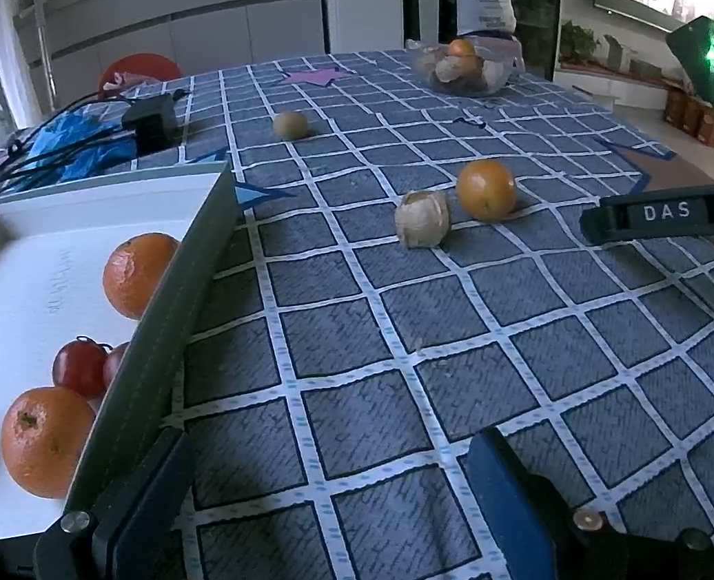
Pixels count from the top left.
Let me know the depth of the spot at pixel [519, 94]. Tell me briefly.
44.0cm or so.
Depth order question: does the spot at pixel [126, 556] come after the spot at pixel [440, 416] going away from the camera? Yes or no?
No.
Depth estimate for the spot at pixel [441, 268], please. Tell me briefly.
Its depth is about 19.6cm.
